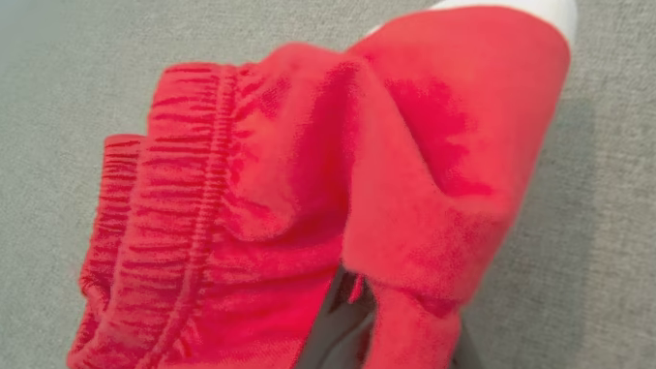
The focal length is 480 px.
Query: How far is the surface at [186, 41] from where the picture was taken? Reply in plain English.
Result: In this image, the depth of the surface at [186, 41] is roughly 26.6 cm.
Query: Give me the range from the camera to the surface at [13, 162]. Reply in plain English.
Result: In this image, the depth of the surface at [13, 162] is roughly 30.6 cm.
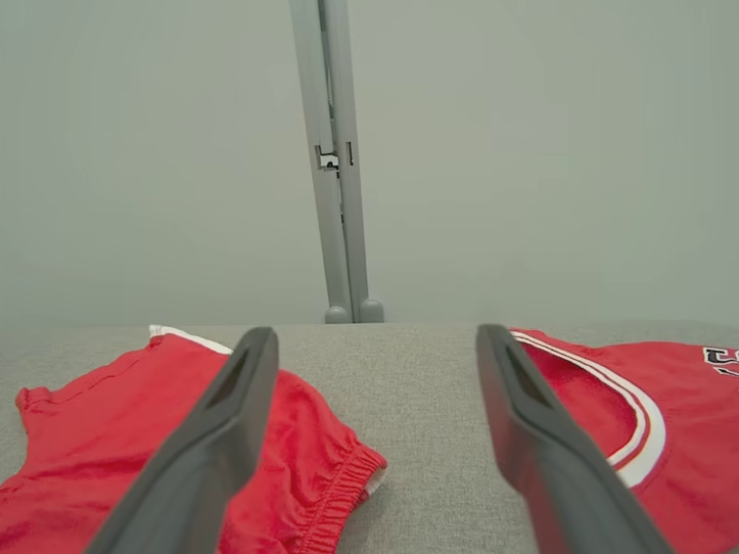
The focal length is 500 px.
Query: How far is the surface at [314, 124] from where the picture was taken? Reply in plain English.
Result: In this image, the depth of the surface at [314, 124] is roughly 72.1 cm.
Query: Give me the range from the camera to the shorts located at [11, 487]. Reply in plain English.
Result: In this image, the depth of the shorts located at [11, 487] is roughly 28.7 cm.
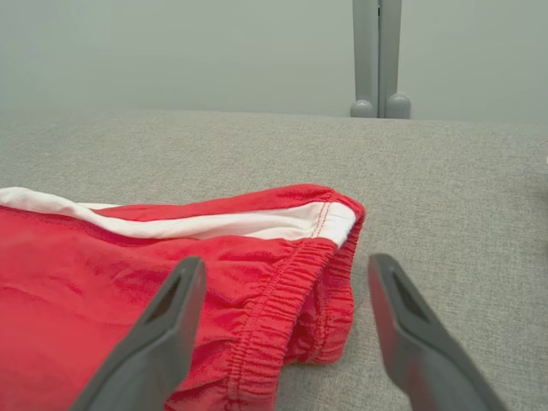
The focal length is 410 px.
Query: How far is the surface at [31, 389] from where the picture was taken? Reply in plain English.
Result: In this image, the depth of the surface at [31, 389] is roughly 18.7 cm.
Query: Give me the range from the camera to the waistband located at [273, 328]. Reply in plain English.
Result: In this image, the depth of the waistband located at [273, 328] is roughly 15.1 cm.
